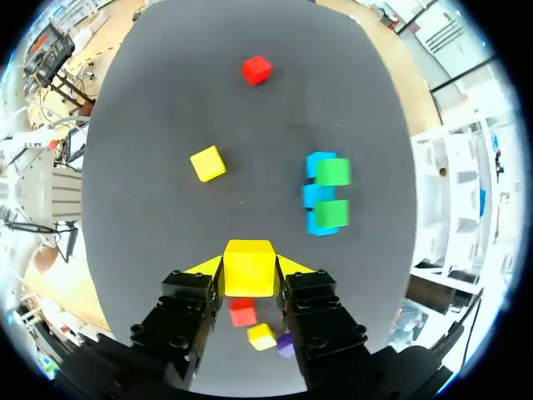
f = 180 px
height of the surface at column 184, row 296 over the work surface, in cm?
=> 15.3 cm
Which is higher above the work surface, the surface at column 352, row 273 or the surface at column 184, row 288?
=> The surface at column 184, row 288
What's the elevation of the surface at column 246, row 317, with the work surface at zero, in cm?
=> 3.0 cm
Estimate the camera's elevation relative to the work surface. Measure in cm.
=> 22.3 cm
